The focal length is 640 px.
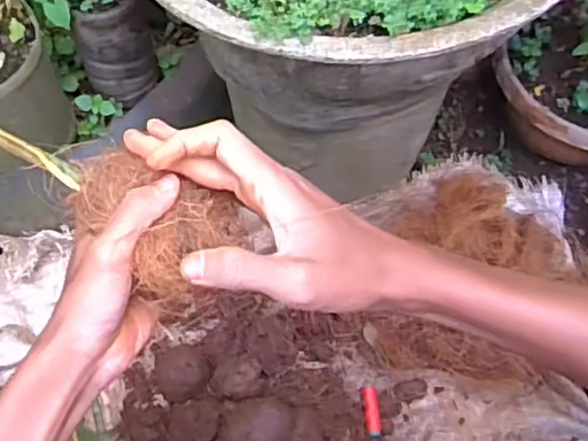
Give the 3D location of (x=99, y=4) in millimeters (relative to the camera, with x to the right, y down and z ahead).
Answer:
(-203, -225, 653)

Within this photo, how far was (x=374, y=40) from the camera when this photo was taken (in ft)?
1.472

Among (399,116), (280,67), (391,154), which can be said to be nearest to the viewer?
(280,67)

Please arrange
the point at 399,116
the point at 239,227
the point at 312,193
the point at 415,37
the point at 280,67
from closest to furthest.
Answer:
the point at 312,193 → the point at 239,227 → the point at 415,37 → the point at 280,67 → the point at 399,116

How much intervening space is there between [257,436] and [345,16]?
0.415 meters

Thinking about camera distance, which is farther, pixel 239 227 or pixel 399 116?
pixel 399 116

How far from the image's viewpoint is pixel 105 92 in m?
0.761

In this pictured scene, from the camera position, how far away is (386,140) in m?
0.664

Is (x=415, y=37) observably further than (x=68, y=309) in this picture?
Yes

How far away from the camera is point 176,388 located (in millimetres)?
737

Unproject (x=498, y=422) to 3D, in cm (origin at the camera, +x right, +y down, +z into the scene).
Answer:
(23.1, 23.0, 75.9)

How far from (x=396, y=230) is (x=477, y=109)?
0.271 meters

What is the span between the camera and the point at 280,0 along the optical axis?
0.461 meters

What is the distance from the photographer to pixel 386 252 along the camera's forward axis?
33.5 cm

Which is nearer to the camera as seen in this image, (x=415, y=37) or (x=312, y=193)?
(x=312, y=193)

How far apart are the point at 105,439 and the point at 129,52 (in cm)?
44.3

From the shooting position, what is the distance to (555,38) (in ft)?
2.776

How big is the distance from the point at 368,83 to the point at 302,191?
0.194 metres

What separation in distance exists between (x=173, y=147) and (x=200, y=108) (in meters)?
0.507

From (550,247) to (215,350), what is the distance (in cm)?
40.8

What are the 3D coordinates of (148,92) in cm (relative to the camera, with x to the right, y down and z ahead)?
(-18.0, -15.8, 78.2)

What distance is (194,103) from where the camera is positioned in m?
0.821

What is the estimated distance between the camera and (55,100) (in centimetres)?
69.6
